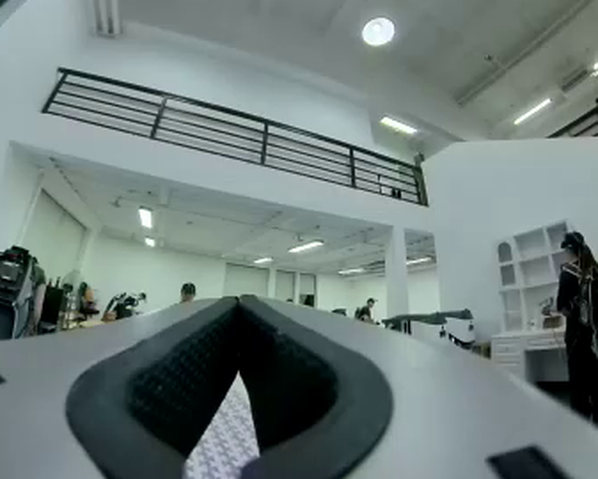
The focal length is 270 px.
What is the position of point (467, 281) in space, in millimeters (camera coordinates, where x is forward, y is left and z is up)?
(4293, -2719, -765)

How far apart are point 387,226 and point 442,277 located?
4.666 ft

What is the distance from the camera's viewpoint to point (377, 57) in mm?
5405

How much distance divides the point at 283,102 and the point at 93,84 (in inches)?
129.62

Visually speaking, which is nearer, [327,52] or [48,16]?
[48,16]

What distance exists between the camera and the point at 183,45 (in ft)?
11.979

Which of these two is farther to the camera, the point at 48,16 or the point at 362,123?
the point at 362,123

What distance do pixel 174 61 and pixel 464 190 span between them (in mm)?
5514

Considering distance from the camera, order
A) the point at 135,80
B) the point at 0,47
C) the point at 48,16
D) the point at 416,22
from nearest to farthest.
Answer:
the point at 0,47, the point at 48,16, the point at 135,80, the point at 416,22

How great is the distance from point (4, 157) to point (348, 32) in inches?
263.56

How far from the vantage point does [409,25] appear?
4506 millimetres

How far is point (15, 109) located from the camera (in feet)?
6.359

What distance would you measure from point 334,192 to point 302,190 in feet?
1.837

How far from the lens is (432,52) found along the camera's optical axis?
16.920ft

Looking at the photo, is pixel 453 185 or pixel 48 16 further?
pixel 453 185

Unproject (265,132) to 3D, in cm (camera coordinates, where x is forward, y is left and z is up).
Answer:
(392.9, 49.2, 165.5)

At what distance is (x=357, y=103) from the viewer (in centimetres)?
533.1

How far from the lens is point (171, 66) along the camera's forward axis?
3.541m

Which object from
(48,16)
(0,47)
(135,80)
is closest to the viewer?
(0,47)

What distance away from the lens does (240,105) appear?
401.1 cm

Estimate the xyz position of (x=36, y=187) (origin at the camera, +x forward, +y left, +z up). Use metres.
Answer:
(3.056, 4.218, 0.596)

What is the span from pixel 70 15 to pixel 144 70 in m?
1.554

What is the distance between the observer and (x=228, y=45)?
3.828 m
